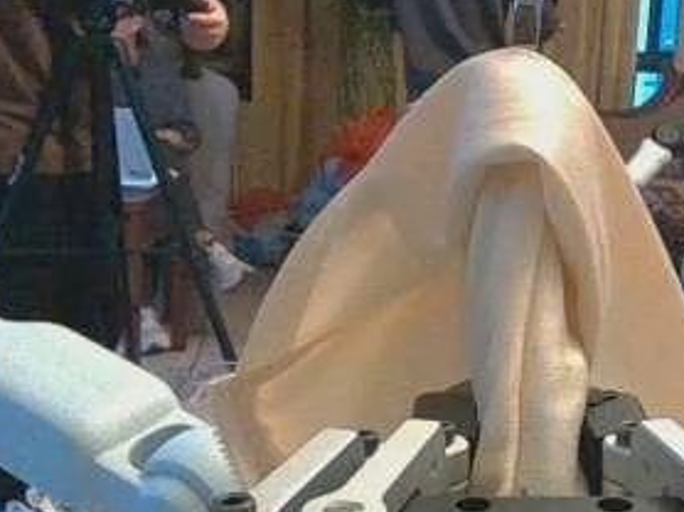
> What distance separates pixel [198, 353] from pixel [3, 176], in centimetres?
143.7 centimetres
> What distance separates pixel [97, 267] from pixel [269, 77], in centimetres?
323.0 centimetres
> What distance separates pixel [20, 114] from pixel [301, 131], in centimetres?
324.7 centimetres
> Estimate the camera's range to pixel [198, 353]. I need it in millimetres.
3215 millimetres
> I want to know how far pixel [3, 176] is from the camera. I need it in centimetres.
186.4 centimetres
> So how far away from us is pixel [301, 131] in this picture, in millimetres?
5071 millimetres
